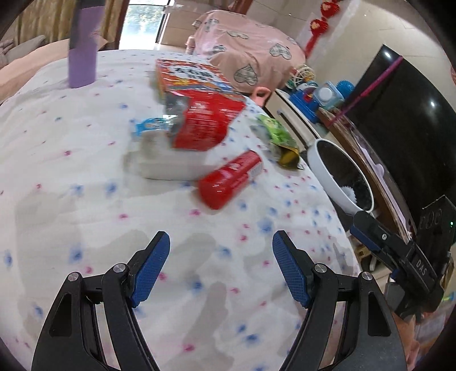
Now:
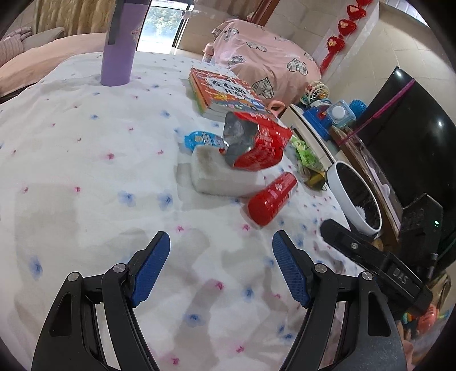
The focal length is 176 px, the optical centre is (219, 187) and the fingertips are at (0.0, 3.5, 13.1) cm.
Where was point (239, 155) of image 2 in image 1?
[178, 134]
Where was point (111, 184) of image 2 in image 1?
[65, 179]
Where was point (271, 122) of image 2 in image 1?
[215, 95]
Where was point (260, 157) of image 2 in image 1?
[198, 133]
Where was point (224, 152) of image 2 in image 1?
[169, 134]
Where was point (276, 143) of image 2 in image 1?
[217, 116]
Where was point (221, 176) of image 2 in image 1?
[163, 159]
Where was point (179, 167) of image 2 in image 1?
[129, 156]
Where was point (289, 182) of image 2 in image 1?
[251, 160]
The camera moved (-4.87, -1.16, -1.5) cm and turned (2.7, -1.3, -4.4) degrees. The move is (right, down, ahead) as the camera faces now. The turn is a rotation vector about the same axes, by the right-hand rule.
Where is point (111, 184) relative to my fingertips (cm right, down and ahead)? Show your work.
Same point in image 1: (65, 179)
Lens distortion: too large to triangulate
Depth by eye ≈ 14.6 cm
Right of the camera ≈ -10.4 cm
Down from the camera ≈ -0.2 cm
Offset = (right, down, depth) − fingertips = (-10.4, -0.2, 14.6) − (0.0, 3.5, 13.1) = (-10.4, -3.7, 1.5) cm
Would the fingertips close on that exact spot? no
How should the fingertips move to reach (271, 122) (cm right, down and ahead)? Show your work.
Same point in image 1: (215, 95)
Lens distortion: too large to triangulate
Depth by eye ≈ 16.9 cm
Right of the camera ≈ 5.4 cm
Down from the camera ≈ -6.8 cm
Offset = (right, down, depth) − fingertips = (5.4, -6.8, 16.9) − (0.0, 3.5, 13.1) = (5.4, -10.3, 3.8) cm
Would the fingertips close on that exact spot? no
